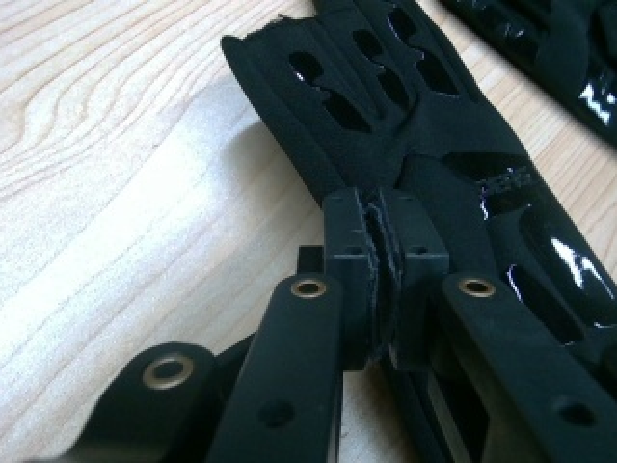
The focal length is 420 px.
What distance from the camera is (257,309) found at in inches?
4.75

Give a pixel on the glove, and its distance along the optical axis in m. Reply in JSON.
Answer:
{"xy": [394, 116], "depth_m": 0.140}

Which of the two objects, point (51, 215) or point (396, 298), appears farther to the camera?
point (51, 215)

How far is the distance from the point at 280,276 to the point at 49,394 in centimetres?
6.3

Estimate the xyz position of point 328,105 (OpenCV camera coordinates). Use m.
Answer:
(0.007, -0.039, 0.130)

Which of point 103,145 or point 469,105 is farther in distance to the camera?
point 469,105

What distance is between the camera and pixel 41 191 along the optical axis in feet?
0.400

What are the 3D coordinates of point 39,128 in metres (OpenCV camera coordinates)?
(-0.079, -0.030, 0.129)

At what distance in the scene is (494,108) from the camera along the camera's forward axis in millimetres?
156

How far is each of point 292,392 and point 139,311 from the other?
7.4 cm

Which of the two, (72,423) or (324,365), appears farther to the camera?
(72,423)

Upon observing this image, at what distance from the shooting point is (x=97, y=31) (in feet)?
0.476

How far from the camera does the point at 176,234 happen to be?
12.4cm

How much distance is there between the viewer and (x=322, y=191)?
117 mm

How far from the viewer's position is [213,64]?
0.489ft

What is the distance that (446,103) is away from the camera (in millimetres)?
148

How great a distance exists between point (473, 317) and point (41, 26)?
158 mm

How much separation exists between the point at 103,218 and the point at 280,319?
0.254 feet
